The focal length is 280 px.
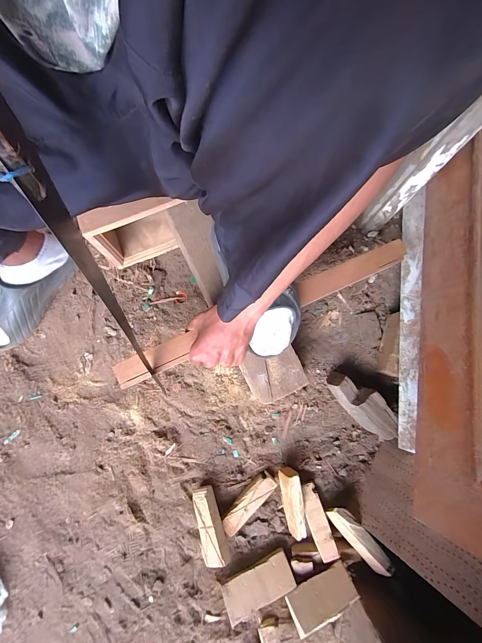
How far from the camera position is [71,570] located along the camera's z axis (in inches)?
20.65

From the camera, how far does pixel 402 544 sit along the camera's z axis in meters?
0.433

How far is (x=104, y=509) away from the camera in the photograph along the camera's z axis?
0.546 meters

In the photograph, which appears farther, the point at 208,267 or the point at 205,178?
the point at 208,267

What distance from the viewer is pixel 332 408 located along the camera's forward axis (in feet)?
1.945

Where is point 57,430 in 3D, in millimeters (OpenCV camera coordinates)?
(-373, 222, 574)

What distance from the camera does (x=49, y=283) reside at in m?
0.605

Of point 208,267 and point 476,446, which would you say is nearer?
point 476,446

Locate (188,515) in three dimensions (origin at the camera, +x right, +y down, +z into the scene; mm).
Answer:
(-102, 374, 543)

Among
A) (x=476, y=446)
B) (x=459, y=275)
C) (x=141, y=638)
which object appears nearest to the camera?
(x=476, y=446)

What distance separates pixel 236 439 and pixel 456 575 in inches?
14.50

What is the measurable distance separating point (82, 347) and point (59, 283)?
0.493ft

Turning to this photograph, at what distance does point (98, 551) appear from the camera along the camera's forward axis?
20.85 inches

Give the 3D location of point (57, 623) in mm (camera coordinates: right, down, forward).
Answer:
(-328, 540, 504)

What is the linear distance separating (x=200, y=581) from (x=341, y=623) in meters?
0.252

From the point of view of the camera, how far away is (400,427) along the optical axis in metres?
0.512

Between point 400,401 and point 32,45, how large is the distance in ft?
2.261

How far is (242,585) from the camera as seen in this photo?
1.628ft

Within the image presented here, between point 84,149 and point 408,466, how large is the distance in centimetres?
70.0

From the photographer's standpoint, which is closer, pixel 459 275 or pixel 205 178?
pixel 205 178

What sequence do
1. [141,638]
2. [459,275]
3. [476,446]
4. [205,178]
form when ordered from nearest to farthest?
[205,178], [476,446], [459,275], [141,638]

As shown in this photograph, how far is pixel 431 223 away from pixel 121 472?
734 mm

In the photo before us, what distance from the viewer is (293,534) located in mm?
523
